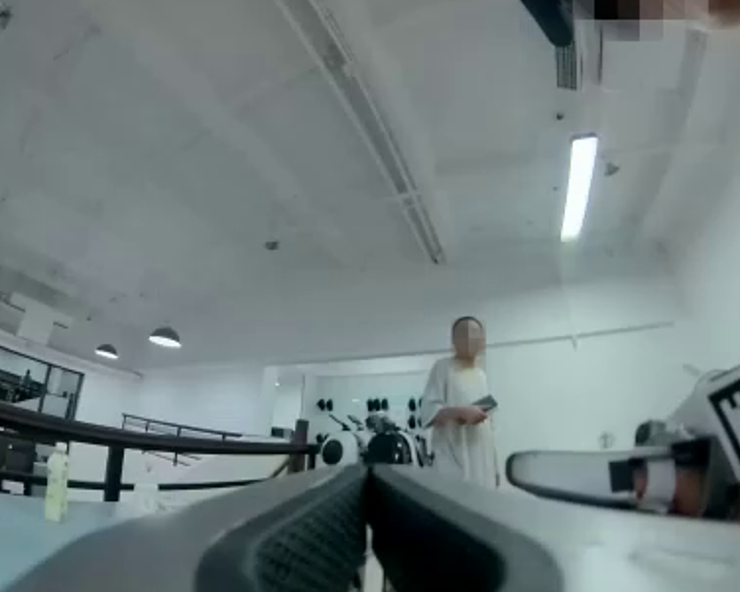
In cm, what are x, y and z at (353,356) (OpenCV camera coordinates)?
(-24.6, 90.0, 429.0)

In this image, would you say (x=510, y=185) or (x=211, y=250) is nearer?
(x=510, y=185)

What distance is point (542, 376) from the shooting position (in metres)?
3.280

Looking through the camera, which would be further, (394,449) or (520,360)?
(520,360)

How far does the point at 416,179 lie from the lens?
2.946 metres

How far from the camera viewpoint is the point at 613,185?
2.727 m

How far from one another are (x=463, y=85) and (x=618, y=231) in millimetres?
2975

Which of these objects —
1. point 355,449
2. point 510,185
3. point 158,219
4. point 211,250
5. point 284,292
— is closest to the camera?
point 355,449

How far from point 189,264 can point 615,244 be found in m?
6.659

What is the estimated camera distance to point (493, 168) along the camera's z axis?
9.530ft

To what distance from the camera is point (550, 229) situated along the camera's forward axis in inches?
144.38

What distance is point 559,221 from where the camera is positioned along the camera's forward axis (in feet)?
11.444

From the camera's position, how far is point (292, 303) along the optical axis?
16.366ft

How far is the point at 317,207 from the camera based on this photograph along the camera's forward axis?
11.946ft

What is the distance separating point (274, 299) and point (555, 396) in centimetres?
459.5

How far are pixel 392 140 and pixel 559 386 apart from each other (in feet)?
10.917

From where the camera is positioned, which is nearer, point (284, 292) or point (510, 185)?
point (510, 185)

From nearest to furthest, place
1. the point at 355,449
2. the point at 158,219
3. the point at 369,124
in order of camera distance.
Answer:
the point at 355,449 < the point at 369,124 < the point at 158,219

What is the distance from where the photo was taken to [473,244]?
13.586 feet

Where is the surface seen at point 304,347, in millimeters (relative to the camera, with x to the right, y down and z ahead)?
(-1059, 817, 4638)

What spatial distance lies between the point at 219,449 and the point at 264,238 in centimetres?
332.1

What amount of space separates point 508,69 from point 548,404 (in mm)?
3506

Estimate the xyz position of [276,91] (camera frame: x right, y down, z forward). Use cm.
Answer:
(-80.3, -178.8, 226.1)
